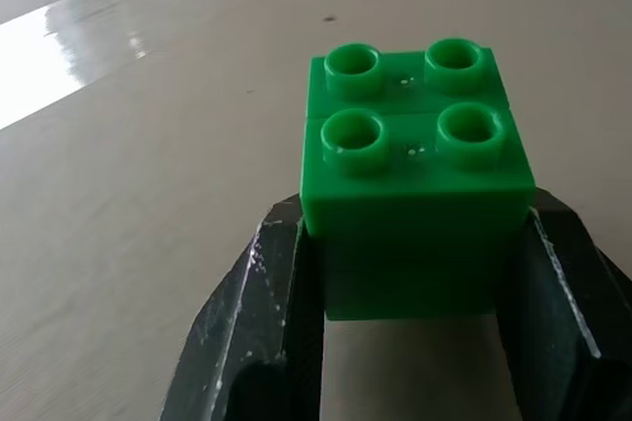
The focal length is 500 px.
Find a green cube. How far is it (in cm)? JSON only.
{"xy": [416, 193], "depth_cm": 6.9}
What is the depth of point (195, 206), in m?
0.122
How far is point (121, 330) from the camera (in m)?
0.104
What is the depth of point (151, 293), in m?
0.108
